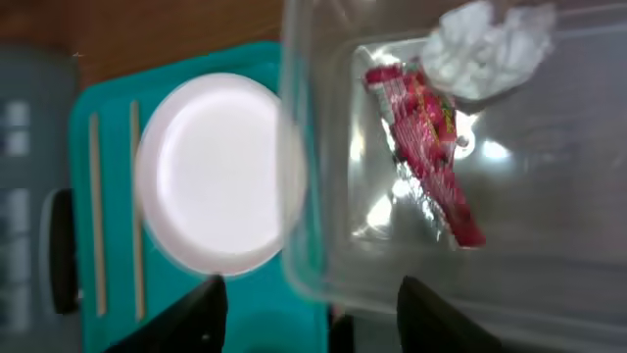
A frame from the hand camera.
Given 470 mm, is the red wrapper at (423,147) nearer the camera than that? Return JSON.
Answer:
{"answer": true}
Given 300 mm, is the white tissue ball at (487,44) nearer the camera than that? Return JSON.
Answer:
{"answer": true}
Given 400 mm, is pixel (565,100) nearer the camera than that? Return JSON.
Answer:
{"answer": true}
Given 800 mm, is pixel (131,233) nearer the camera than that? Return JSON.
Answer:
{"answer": true}
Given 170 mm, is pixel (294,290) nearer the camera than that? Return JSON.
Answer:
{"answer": false}
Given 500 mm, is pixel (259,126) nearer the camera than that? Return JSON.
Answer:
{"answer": true}
